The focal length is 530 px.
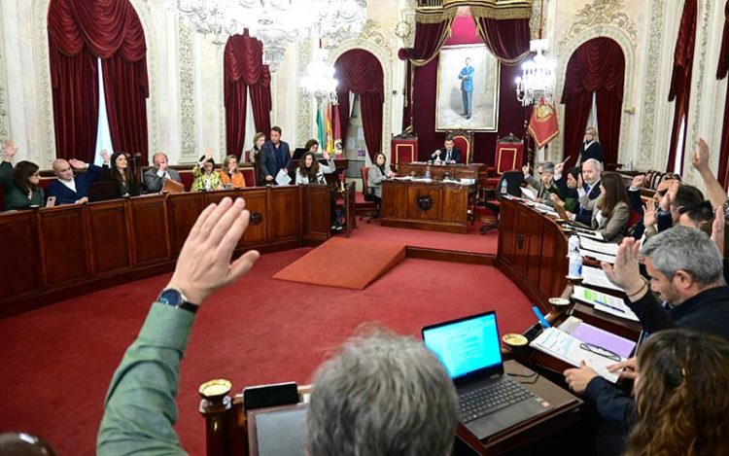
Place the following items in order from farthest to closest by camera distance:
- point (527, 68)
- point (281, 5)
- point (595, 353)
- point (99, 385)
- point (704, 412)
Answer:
point (527, 68) > point (281, 5) > point (99, 385) > point (595, 353) > point (704, 412)

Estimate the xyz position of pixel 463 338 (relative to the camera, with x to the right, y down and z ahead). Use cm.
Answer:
(41, 46, 217)

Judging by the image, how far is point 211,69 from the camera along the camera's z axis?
9.21 meters

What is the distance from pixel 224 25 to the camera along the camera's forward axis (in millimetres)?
5680

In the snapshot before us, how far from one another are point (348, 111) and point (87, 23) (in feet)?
20.6

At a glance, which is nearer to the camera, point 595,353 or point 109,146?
point 595,353

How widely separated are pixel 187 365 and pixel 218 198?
3.31 metres

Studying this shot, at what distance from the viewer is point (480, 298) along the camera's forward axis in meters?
5.57

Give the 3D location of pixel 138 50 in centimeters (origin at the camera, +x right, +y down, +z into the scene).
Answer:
(-337, -265, 786)

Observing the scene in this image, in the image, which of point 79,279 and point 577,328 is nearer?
point 577,328

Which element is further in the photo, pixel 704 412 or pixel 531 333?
pixel 531 333

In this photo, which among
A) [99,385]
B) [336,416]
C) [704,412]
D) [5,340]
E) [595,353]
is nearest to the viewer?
[336,416]

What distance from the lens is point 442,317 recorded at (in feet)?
16.3

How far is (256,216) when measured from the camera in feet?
23.8

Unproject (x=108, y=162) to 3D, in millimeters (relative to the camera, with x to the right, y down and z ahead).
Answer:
(-3451, -877, 7102)

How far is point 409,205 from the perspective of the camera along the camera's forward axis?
8.87 m

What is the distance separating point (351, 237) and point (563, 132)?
523 centimetres

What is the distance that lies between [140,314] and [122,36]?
15.2ft

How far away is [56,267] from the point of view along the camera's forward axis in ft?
16.8

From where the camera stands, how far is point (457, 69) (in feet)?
36.9

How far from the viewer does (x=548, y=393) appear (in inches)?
83.3

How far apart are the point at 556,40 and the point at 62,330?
964 centimetres

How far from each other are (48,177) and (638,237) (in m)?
6.74
